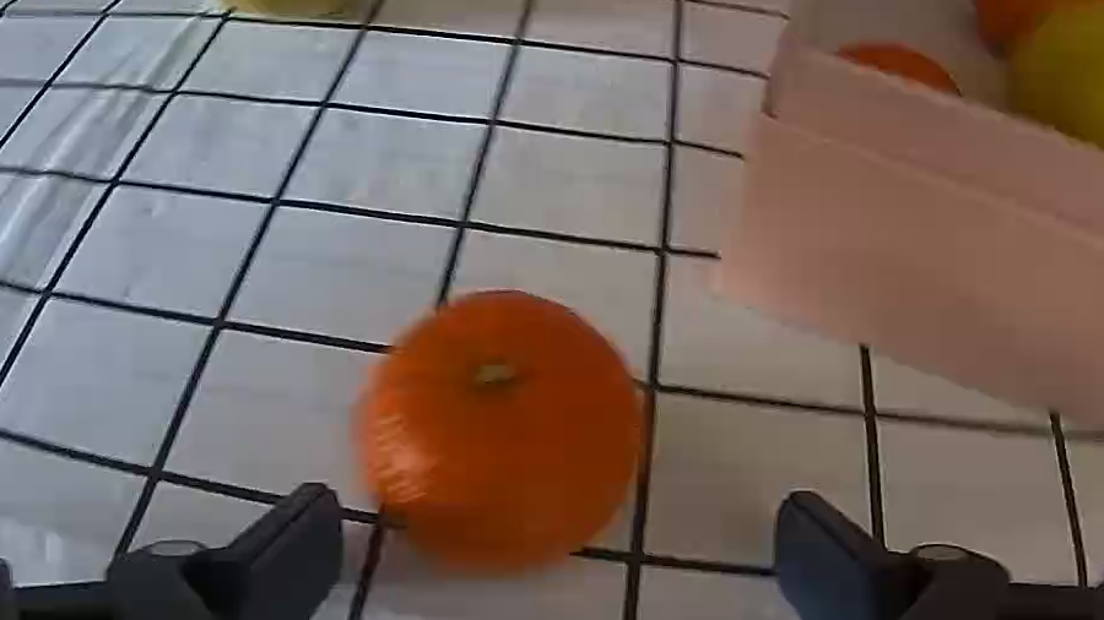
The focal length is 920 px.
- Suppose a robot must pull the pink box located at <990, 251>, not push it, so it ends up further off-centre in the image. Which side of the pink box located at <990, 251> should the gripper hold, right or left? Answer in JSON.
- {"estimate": "right"}
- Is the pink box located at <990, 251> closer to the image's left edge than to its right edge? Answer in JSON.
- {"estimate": "no"}
